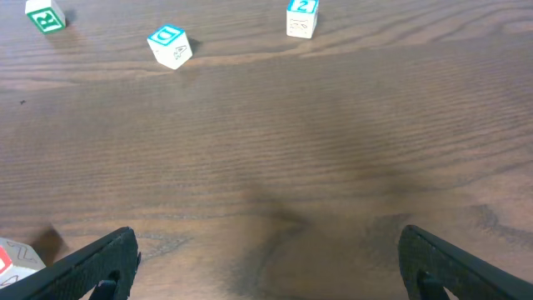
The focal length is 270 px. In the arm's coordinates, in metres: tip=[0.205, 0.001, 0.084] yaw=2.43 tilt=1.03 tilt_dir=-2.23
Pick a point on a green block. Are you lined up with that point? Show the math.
Green block: pixel (44, 16)
Going straight down, the gripper lands at: (276, 286)
Error right in the image ≈ -0.281 m
Error up in the image ≈ 0.297 m
Image right, in the arm's axes = (cos(yaw), sin(yaw)) = (cos(2.43), sin(2.43)) = (-0.757, 0.653)
Image up, in the arm's axes = (-sin(yaw), cos(yaw)) = (-0.653, -0.757)
Move = error right · image right + error up · image up = -0.281 · (-0.757, 0.653) + 0.297 · (-0.653, -0.757) = (0.019, -0.408) m
New position = tip + move = (0.205, 0.001) + (0.019, -0.408) = (0.224, -0.407) m
Distance to move = √(0.019² + (-0.408)²) = 0.408 m
Lined up (within 0.02 m)? 0.408 ≥ 0.02, so no
